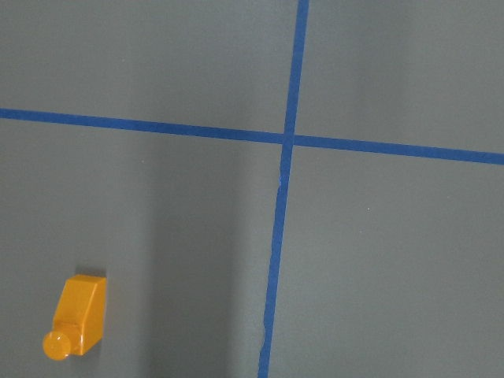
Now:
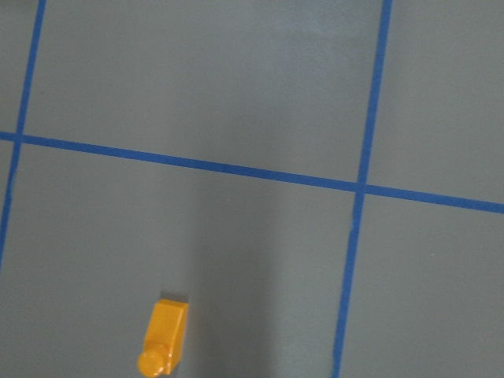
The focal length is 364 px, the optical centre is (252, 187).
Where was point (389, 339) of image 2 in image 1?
[325, 303]
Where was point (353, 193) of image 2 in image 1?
[280, 145]
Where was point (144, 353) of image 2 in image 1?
[51, 334]
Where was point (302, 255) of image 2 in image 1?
[228, 218]
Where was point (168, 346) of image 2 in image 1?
[79, 326]
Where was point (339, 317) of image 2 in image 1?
[270, 283]
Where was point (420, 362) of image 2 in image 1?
[359, 325]
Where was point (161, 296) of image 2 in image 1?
[76, 271]
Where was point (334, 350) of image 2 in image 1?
[266, 318]
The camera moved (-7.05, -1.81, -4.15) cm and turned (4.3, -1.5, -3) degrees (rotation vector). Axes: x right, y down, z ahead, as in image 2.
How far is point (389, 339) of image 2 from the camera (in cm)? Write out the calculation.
In image 1: (325, 303)
Lens distortion: small
With the camera's turn undone = (325, 303) rotated by (-4.3, 1.5, 3) degrees = (330, 339)
Disparity in x = 330 − 389 = -59 px
Pixels from centre = 330 − 252 = 78 px
Depth = (focal length × move right − pixels from centre × move ahead) / disparity = (364 × (-7.05) − 78 × (-4.15)) / (-59) = (-2566.2 − (-323.7)) / (-59) = -2242.5 / (-59) = 38.0 cm
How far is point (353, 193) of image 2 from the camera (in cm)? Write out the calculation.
In image 1: (280, 145)
Lens distortion: small
With the camera's turn undone = (280, 145) rotated by (-4.3, 1.5, 3) degrees = (291, 174)
Disparity in x = 291 − 353 = -62 px
Pixels from centre = 291 − 252 = 39 px
Depth = (focal length × move right − pixels from centre × move ahead) / disparity = (364 × (-7.05) − 39 × (-4.15)) / (-62) = (-2566.2 − (-161.85)) / (-62) = -2404.35 / (-62) = 38.8 cm
